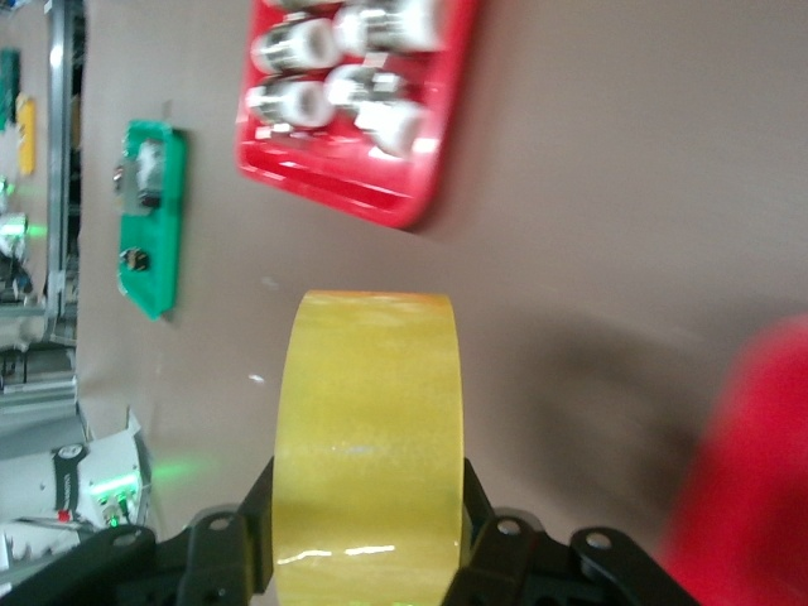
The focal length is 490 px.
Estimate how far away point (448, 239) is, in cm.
38.0
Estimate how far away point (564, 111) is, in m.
0.306
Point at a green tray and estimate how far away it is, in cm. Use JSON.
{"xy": [158, 283], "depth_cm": 83.2}
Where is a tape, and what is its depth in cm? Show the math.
Location: (369, 445)
Opposite edges: (275, 448), (462, 448)
Size in the image = 462 - 275 = 187 px
Physical size ≈ 4.7 cm
Depth = focal length * physical size / size in the image = 490 * 4.7 / 187 = 12.3 cm
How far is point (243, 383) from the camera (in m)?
0.657
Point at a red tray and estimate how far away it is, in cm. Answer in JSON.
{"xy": [332, 167], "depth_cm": 48.2}
